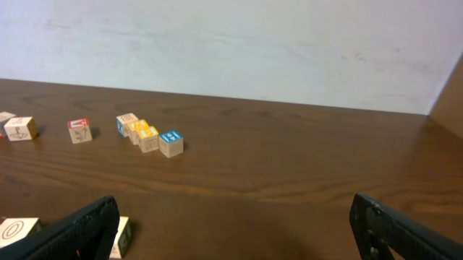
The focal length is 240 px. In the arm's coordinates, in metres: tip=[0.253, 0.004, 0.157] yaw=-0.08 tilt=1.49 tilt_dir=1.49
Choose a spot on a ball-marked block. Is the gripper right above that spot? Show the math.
Ball-marked block: at (22, 129)
Going straight down, the gripper lands: below the picture
Error right in the picture ≈ -0.333 m
Error up in the picture ≈ 0.260 m
Picture right, in the arm's axes = (cos(yaw), sin(yaw)) = (cos(-0.08), sin(-0.08)) = (0.997, -0.080)
Picture up, in the arm's axes = (-sin(yaw), cos(yaw)) = (0.080, 0.997)
Move = error right × picture right + error up × picture up = -0.333 × (0.997, -0.080) + 0.260 × (0.080, 0.997) = (-0.311, 0.286) m
Goal = tip + move = (0.253, 0.004) + (-0.311, 0.286) = (-0.058, 0.290) m
Length of the move = √((-0.311)² + 0.286²) = 0.423 m
Lined up (within 0.02 m)? 0.423 ≥ 0.02, so no
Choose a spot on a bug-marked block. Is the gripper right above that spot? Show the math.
Bug-marked block: at (171, 138)
Going straight down, the gripper lands: below the picture
Error right in the picture ≈ -0.089 m
Error up in the picture ≈ 0.258 m
Picture right, in the arm's axes = (cos(yaw), sin(yaw)) = (cos(-0.08), sin(-0.08)) = (0.997, -0.080)
Picture up, in the arm's axes = (-sin(yaw), cos(yaw)) = (0.080, 0.997)
Move = error right × picture right + error up × picture up = -0.089 × (0.997, -0.080) + 0.258 × (0.080, 0.997) = (-0.068, 0.264) m
Goal = tip + move = (0.253, 0.004) + (-0.068, 0.264) = (0.185, 0.268) m
Length of the move = √((-0.068)² + 0.264²) = 0.273 m
Lined up (within 0.02 m)? 0.273 ≥ 0.02, so no
